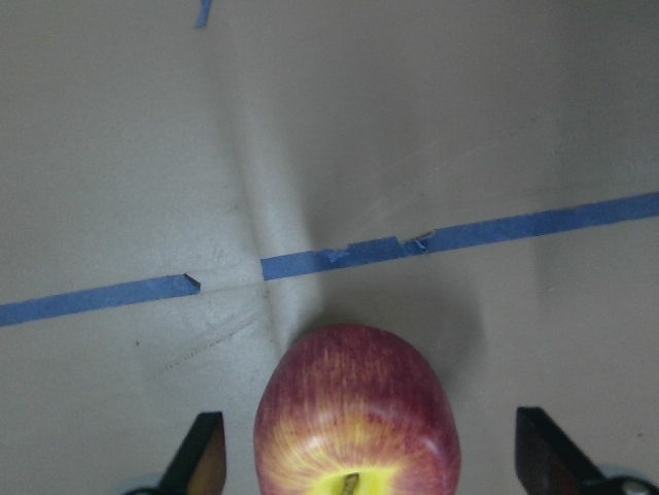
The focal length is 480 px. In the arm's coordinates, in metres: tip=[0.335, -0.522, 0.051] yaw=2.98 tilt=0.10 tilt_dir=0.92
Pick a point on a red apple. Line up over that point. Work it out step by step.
Red apple: at (355, 417)
Spot straight below the gripper: (366, 420)
Gap right in the picture: about -0.004 m
Gap up in the picture: about 0.004 m
Picture right, in the arm's axes = (cos(yaw), sin(yaw)) = (cos(2.98), sin(2.98)) = (-0.987, 0.161)
Picture up, in the arm's axes = (-sin(yaw), cos(yaw)) = (-0.161, -0.987)
Move = gap right * picture right + gap up * picture up = -0.004 * (-0.987, 0.161) + 0.004 * (-0.161, -0.987) = (0.003, -0.005) m
Target = tip + move = (0.335, -0.522) + (0.003, -0.005) = (0.338, -0.527) m
Distance to move = sqrt(0.003^2 + (-0.005)^2) = 0.006 m
Lined up already (within 0.02 m)? 0.006 < 0.02, so yes
